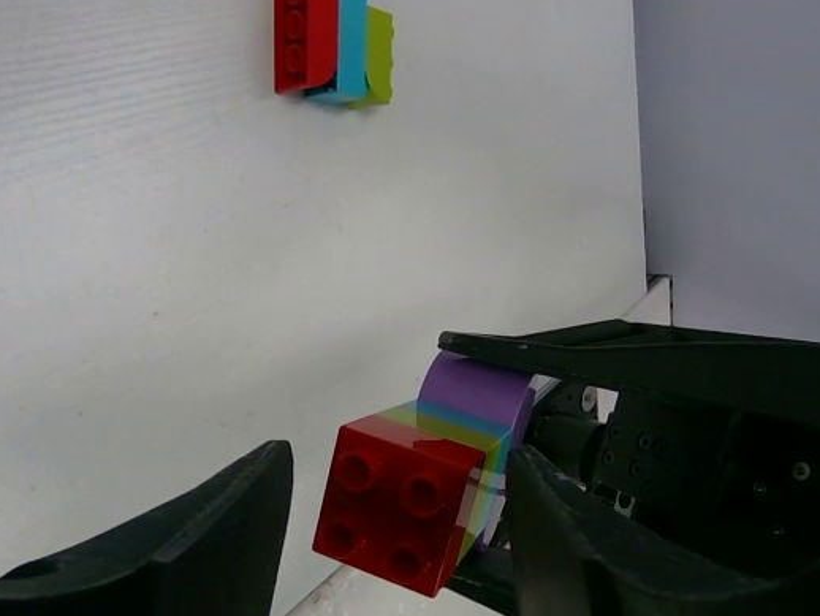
If a ripple spread out evenly in all directions from the camera, which object would it pass second, the lime green lego @ 380,19 or the red lego @ 401,486?
the lime green lego

Working up from the photo's lower edge, would the lime green lego @ 380,19 be met later than the red lego @ 401,486?
yes

